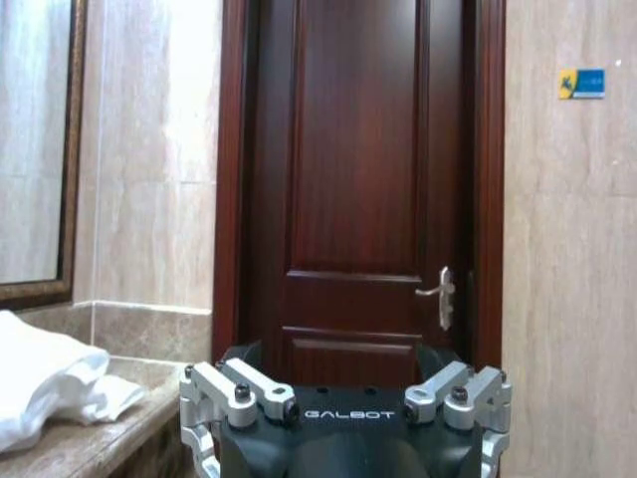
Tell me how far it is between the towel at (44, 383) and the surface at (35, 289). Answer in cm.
approximately 33.4 cm
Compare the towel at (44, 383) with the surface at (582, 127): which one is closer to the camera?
the towel at (44, 383)
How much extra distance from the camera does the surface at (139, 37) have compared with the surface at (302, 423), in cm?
approximately 84.3 cm
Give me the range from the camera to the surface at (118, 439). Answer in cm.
approximately 55.8 cm
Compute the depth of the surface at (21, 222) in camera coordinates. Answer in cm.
approximately 94.6 cm
